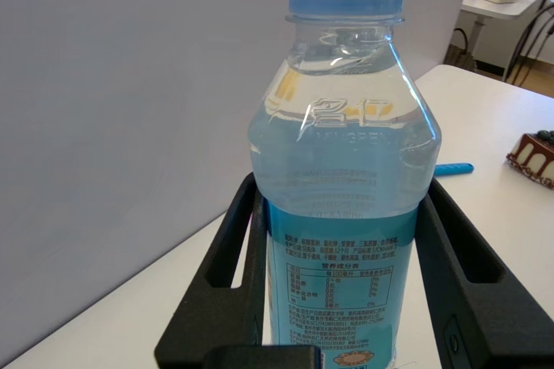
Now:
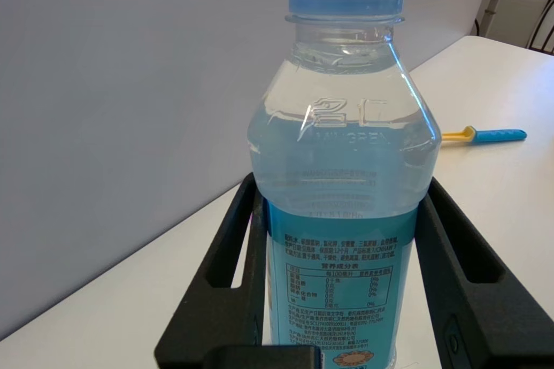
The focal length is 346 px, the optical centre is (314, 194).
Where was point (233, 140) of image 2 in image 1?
[218, 179]
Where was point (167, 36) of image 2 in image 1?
[163, 111]
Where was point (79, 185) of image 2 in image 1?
[95, 226]
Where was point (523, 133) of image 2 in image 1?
[471, 167]
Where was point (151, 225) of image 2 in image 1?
[150, 251]
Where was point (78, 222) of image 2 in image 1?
[94, 253]
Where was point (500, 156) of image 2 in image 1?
[451, 186]
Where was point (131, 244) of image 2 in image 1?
[134, 267]
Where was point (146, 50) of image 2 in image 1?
[147, 123]
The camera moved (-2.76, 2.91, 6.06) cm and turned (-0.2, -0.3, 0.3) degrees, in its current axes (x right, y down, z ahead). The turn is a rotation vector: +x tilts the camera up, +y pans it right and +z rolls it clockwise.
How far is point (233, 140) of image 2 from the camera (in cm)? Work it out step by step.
In image 1: (218, 179)
Lens distortion: small
With the camera's turn undone = (218, 179) rotated by (0.2, 0.3, -0.3) degrees = (220, 178)
Shift in y = 178 - 140 = 38 px
Pixels from centre = 178 - 194 = -16 px
Depth = (focal length * move down - pixels from centre * move ahead) / shift = (346 * 2.91 - (-16) * 6.06) / 38 = (1006.86 - (-96.96)) / 38 = 1103.82 / 38 = 29.0 cm
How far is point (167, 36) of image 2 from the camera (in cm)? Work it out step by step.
In image 1: (163, 111)
Lens distortion: small
With the camera's turn undone = (163, 111) rotated by (0.2, 0.3, -0.3) degrees = (165, 111)
Shift in y = 111 - 36 = 75 px
Pixels from centre = 111 - 194 = -83 px
Depth = (focal length * move down - pixels from centre * move ahead) / shift = (346 * 2.91 - (-83) * 6.06) / 75 = (1006.86 - (-502.98)) / 75 = 1509.84 / 75 = 20.1 cm
